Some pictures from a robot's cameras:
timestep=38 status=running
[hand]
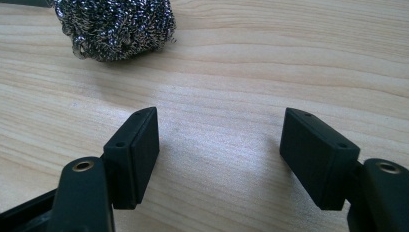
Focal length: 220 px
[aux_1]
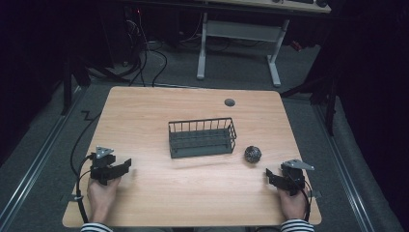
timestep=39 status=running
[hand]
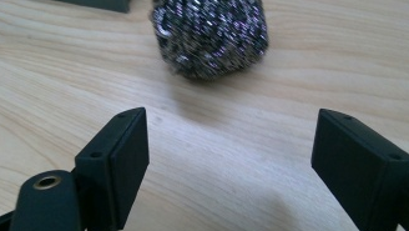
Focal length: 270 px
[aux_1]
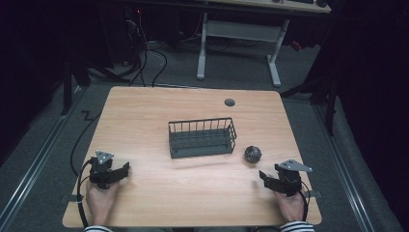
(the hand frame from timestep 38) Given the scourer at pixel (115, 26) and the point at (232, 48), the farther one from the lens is the point at (232, 48).
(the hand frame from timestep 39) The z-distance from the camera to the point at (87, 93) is 0.160m.
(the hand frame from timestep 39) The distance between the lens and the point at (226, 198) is 0.126m.
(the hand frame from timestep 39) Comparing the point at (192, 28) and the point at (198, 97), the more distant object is the point at (198, 97).
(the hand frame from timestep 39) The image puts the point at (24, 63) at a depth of 0.174m.
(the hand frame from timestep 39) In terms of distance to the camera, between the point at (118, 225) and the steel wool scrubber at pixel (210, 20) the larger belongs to the steel wool scrubber at pixel (210, 20).
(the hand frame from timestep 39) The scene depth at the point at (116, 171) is 0.067m.
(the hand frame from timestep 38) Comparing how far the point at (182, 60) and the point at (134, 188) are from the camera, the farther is the point at (182, 60).
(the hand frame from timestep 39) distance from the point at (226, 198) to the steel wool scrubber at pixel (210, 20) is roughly 0.083m
